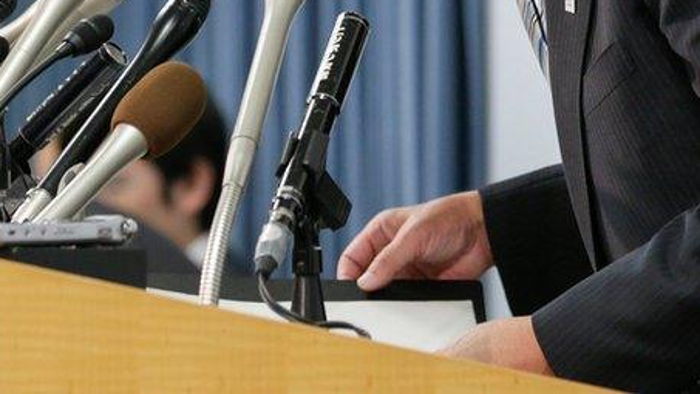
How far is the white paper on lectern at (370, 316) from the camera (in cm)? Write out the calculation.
Opposite edges: (148, 292), (473, 304)
True size across the line of sight ≈ 23.7 cm
Apparent size = sqrt((473 - 148)^2 + (304 - 292)^2) = 325 px
Focal length ≈ 5780 px
Distance from the camera = focal length * true size / apparent size = 5780 * 23.7 / 325 = 421.5 cm
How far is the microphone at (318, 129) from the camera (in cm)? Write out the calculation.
Opposite edges: (345, 12), (268, 277)
True size across the line of sight ≈ 18.8 cm
Apparent size = sqrt((345 - 268)^2 + (277 - 12)^2) = 276 px
Distance from the camera = focal length * true size / apparent size = 5780 * 18.8 / 276 = 393.7 cm
